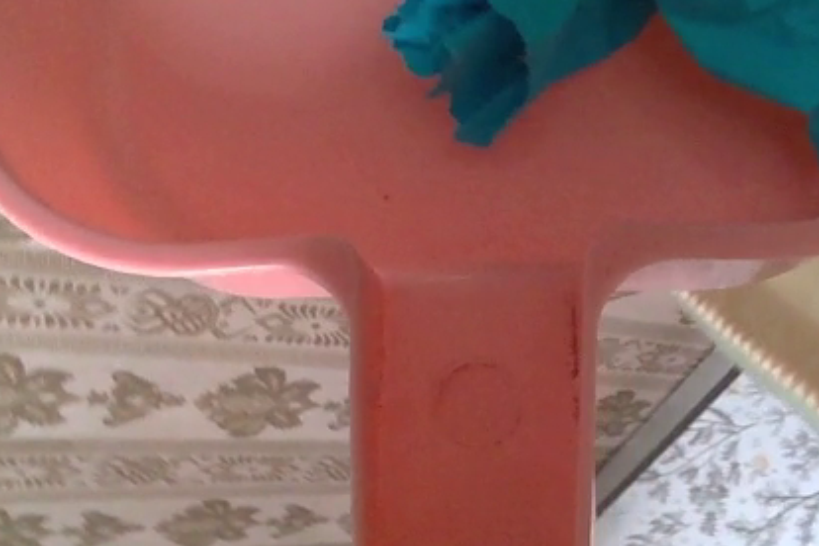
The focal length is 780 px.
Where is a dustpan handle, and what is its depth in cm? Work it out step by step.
Pixel: (471, 376)
Endpoints: (357, 539), (590, 539)
Size in the image = 590 − 357 = 233 px
True size ≈ 2.3 cm
Distance = focal length × true size / size in the image = 780 × 2.3 / 233 = 7.7 cm
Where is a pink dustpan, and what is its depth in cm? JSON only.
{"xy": [177, 93], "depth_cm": 12.0}
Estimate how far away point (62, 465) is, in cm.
45.2
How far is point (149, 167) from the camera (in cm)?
11.6
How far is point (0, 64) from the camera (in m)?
0.10
